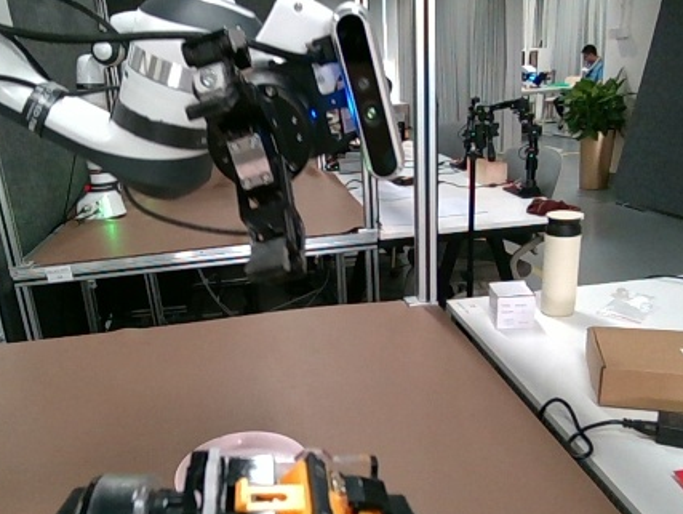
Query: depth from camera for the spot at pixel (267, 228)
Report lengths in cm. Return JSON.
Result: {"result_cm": 46.6}
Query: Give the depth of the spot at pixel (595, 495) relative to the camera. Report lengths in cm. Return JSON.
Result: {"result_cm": 77.6}
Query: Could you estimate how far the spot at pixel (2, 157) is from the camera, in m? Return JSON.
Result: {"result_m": 1.812}
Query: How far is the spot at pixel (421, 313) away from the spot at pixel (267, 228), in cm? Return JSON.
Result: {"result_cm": 93.8}
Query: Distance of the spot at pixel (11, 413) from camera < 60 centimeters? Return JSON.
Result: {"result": false}
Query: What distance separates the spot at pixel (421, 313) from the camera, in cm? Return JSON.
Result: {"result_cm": 136.5}
